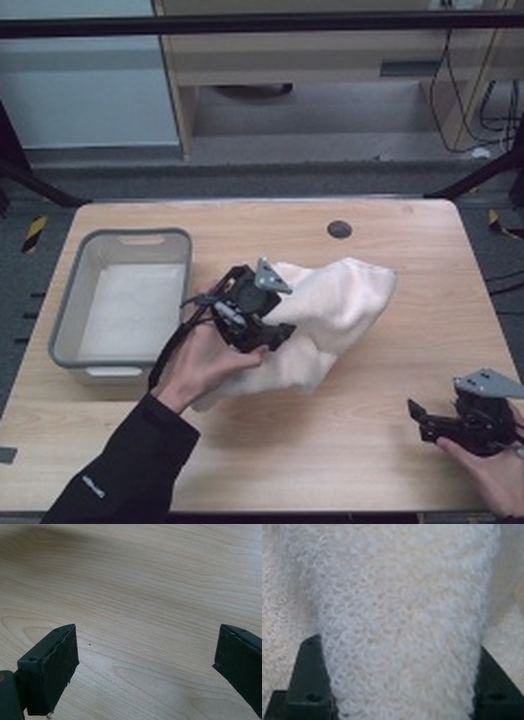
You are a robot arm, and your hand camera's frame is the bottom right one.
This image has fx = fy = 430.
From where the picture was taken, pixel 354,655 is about 8.4 cm away.
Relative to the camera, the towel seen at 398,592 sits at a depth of 8.5 cm.
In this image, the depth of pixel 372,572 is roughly 8.7 cm.
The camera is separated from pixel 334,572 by 9.0 cm.
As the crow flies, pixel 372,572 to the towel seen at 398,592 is 0.7 cm.
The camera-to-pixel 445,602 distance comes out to 8.4 cm.
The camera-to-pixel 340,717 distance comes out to 8.2 cm.
